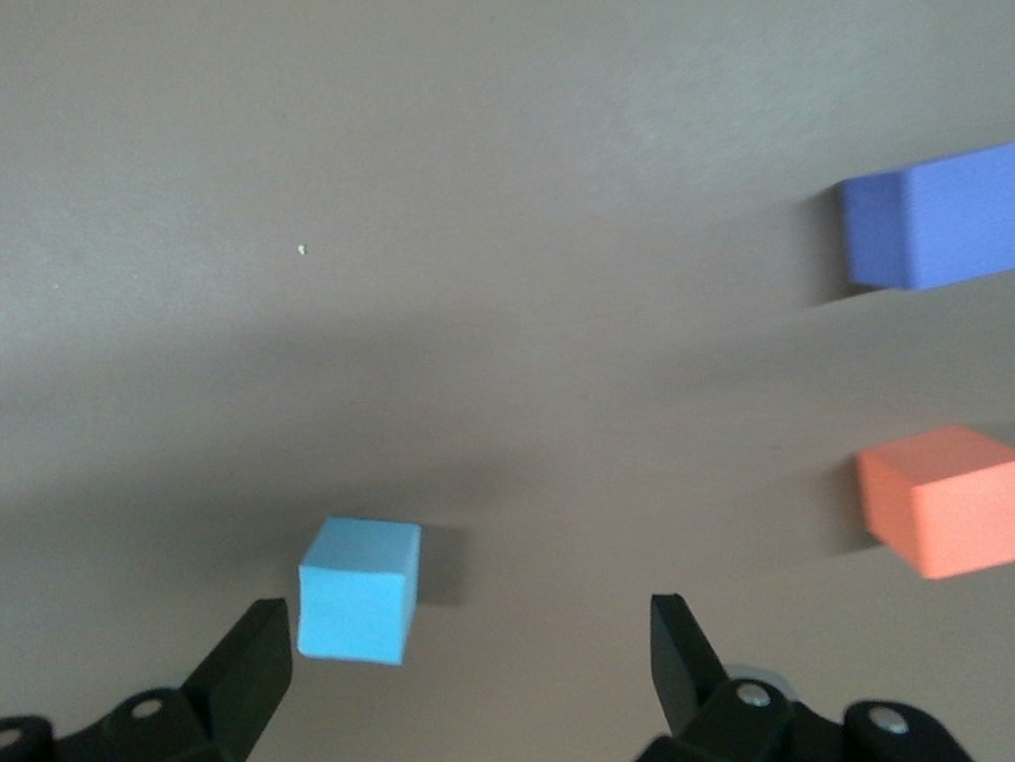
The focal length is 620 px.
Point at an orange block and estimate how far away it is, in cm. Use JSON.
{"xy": [939, 488], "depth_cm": 33.6}
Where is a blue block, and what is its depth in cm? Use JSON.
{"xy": [360, 564], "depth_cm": 33.8}
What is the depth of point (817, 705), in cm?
43.7
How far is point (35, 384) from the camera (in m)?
0.372
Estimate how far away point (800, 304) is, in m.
0.366
